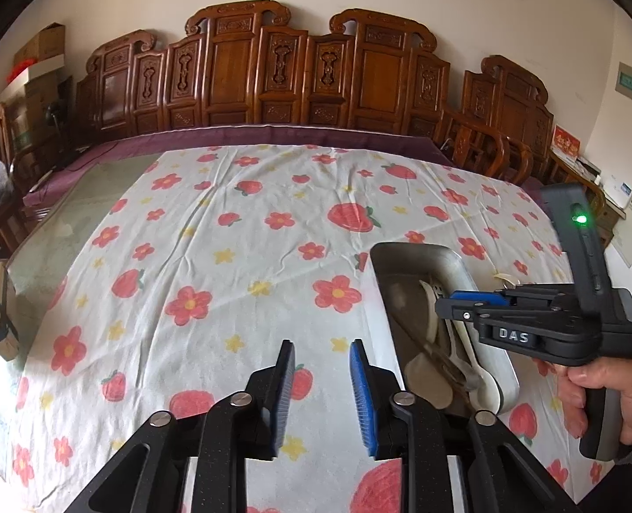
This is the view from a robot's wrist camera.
the spot at pixel [189, 92] depth:
105 cm
camera range to the spot at pixel [502, 311]:
15 cm
the spot at pixel [274, 297] observed depth:
30 cm
depth order the spot at pixel [182, 210] vs the spot at pixel [441, 126] - farther:
the spot at pixel [441, 126]
larger camera distance the spot at pixel [117, 165] or the spot at pixel [184, 117]:
the spot at pixel [184, 117]
the spot at pixel [502, 311] distance from the spot at pixel [441, 126]:
128 cm
Distance (the spot at pixel [117, 165], the spot at pixel [189, 92]):
73 cm
